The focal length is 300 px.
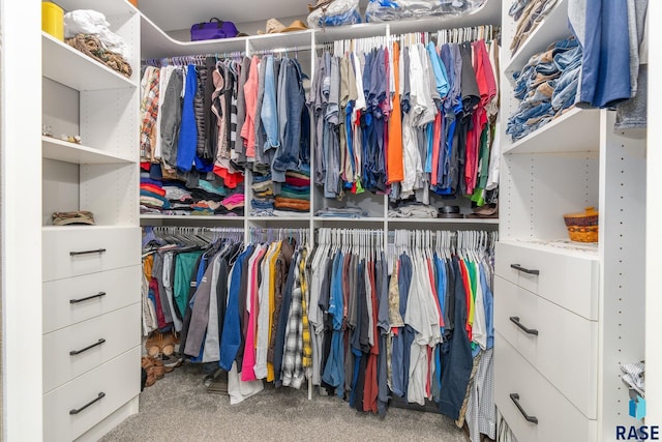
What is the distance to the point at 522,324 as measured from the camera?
1.16 metres

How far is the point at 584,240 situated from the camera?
3.75ft

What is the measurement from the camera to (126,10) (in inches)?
65.2

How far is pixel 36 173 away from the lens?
37.9 inches

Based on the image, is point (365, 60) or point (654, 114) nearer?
point (654, 114)

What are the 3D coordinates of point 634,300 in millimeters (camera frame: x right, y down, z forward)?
(800, 210, 786)

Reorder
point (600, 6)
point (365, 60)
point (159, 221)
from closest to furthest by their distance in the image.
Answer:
1. point (600, 6)
2. point (365, 60)
3. point (159, 221)

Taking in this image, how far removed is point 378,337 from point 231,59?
1920mm

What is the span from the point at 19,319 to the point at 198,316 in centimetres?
88

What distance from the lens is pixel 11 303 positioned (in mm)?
884

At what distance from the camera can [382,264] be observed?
64.6 inches

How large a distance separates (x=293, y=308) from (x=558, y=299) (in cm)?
120

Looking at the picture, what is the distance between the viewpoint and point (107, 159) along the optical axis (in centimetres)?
162

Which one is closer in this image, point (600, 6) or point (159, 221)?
point (600, 6)

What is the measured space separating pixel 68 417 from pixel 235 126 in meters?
1.61

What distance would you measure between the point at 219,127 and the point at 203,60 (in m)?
0.59

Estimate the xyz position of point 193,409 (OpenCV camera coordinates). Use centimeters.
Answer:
(-79, 109, 172)

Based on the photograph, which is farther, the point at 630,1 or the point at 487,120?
the point at 487,120

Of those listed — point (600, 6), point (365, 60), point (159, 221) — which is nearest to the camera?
point (600, 6)

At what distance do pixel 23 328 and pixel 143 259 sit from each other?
1081mm

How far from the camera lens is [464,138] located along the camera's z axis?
164cm

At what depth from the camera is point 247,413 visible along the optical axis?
1.69m

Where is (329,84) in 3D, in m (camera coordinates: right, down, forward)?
(-0.01, -0.75, 1.64)
